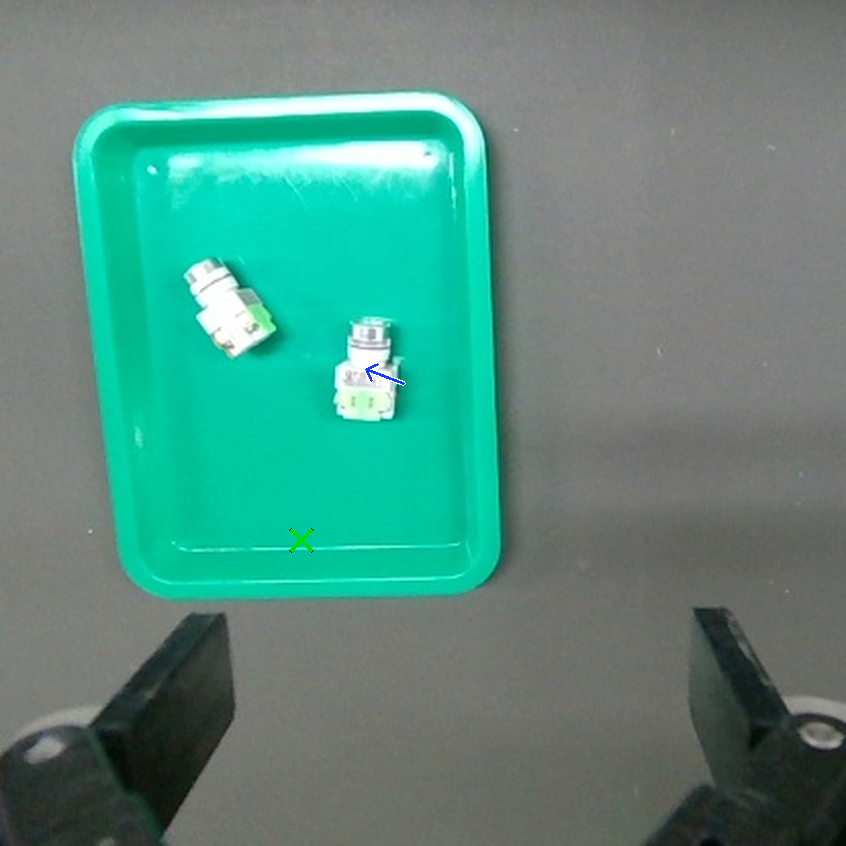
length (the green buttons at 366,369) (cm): 6.6
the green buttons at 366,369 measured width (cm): 4.0
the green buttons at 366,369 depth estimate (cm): 51.9
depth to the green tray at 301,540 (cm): 56.6
